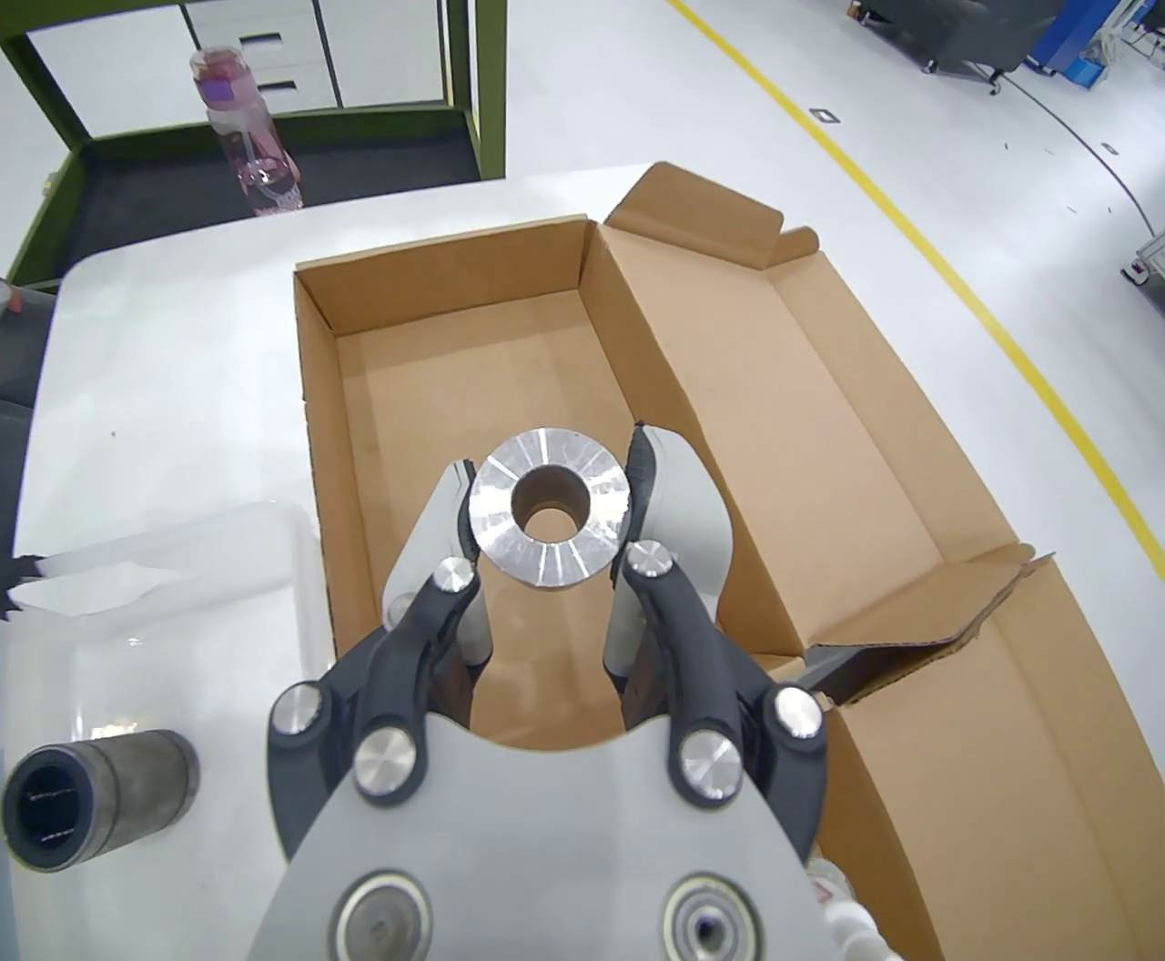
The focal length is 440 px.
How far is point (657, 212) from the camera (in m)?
0.324
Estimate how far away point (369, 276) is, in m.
0.298
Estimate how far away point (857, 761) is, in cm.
18.9
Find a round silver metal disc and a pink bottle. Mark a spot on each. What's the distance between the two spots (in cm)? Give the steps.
Round silver metal disc: at (592, 475), depth ≈ 10.9 cm
Pink bottle: at (237, 111), depth ≈ 50.4 cm
Difference across the image ≈ 61.0 cm
Depth difference = 50.4 - 10.9 = 39.5 cm
Total distance = sqrt(difference across the image^2 + depth difference^2) = sqrt(61.0^2 + 39.5^2) = 72.7 cm
